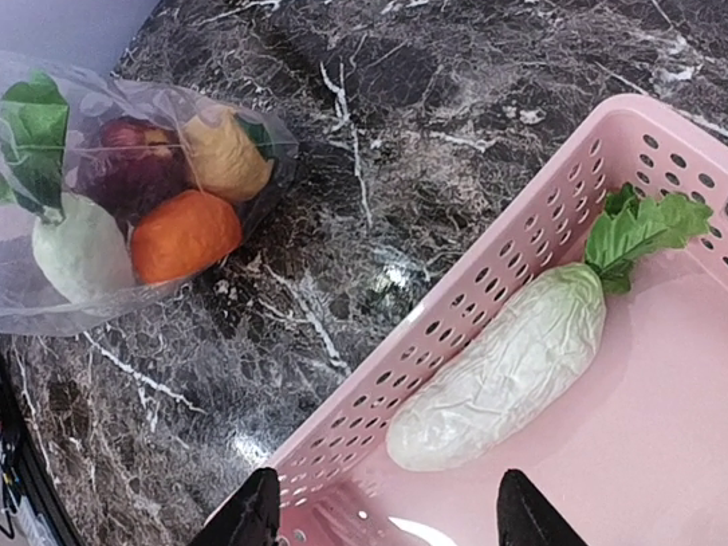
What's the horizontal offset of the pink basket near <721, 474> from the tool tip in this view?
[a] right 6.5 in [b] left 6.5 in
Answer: [a]
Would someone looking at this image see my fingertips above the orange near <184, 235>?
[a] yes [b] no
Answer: [b]
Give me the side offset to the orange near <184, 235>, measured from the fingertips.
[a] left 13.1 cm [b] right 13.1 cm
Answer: [a]
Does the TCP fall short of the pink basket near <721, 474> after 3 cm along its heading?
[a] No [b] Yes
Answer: [b]
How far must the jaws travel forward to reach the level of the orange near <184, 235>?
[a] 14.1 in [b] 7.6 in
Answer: [b]
